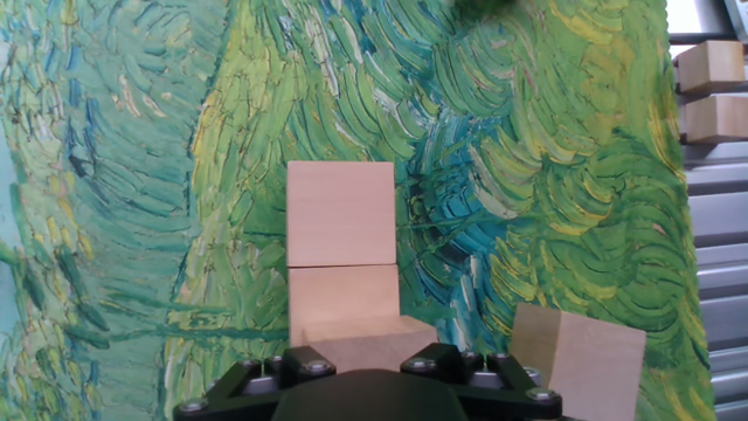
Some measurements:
**is the wooden block at pixel 341,192 too wide for a gripper opening of 5.8 inches?**
No

**Which is it in the photo: is the wooden block at pixel 341,192 up or down from the stack block at pixel 348,323?**
Up

